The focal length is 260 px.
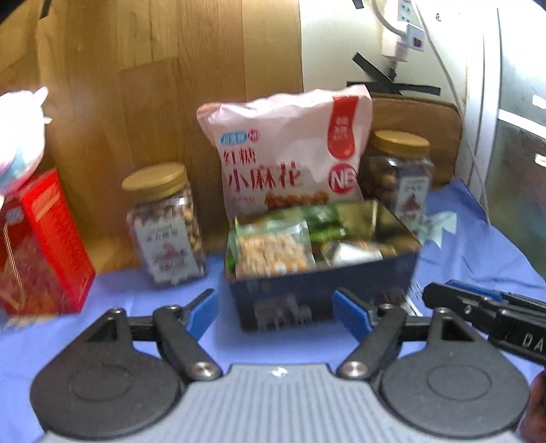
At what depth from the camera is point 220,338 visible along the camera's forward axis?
265mm

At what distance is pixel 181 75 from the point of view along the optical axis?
10.84 inches

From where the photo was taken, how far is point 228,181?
33.4cm

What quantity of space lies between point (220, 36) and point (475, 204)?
561mm

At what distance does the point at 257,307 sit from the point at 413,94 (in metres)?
0.453

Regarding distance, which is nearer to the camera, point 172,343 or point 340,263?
point 172,343

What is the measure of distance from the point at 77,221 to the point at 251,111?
0.334 metres

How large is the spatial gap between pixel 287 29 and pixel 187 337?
15.32 inches

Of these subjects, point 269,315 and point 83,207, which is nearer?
point 269,315

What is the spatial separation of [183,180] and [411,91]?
16.69 inches

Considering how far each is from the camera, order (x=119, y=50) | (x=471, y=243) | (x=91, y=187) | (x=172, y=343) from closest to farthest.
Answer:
(x=172, y=343) < (x=119, y=50) < (x=91, y=187) < (x=471, y=243)

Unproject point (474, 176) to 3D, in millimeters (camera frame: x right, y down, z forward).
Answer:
(461, -138, 457)

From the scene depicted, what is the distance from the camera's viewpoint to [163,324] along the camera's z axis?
8.0 centimetres

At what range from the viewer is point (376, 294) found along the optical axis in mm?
260

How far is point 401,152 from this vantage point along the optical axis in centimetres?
32.4

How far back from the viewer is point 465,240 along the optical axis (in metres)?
0.346

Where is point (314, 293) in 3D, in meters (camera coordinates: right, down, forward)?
(0.035, 0.058, 0.246)

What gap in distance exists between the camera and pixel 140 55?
0.239 m

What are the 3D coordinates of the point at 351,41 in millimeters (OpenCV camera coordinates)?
(116, -311, 308)

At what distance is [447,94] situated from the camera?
0.392 m

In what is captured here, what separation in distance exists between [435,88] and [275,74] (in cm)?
33.6

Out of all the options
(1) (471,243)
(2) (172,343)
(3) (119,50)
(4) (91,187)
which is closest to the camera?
(2) (172,343)

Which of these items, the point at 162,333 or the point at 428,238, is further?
the point at 428,238
